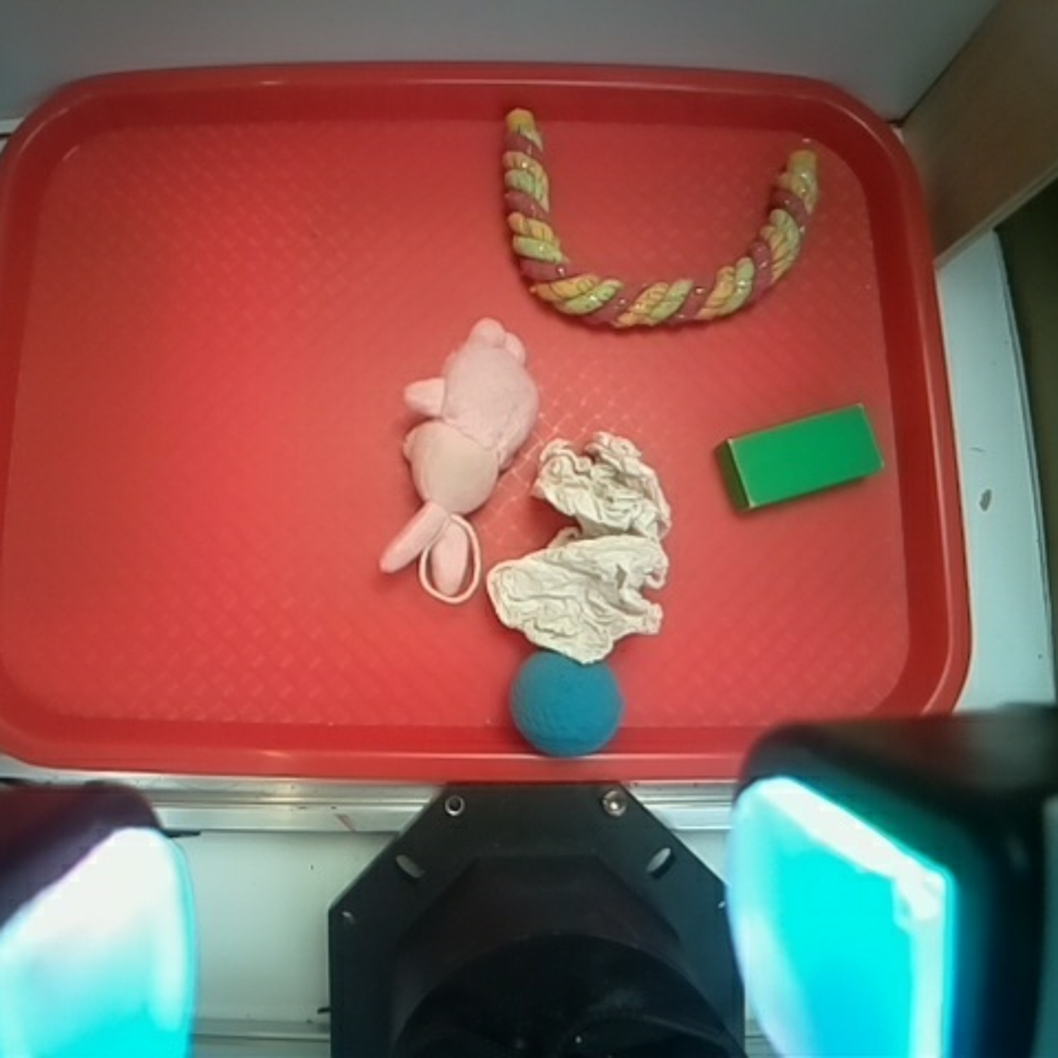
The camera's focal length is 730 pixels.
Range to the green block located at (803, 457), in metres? 0.302 metres
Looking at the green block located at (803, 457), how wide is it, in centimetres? 3.0 centimetres
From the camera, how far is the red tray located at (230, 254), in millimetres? 324 millimetres
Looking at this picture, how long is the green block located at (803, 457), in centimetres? 6.8 centimetres
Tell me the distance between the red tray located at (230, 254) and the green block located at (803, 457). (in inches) 10.5 inches
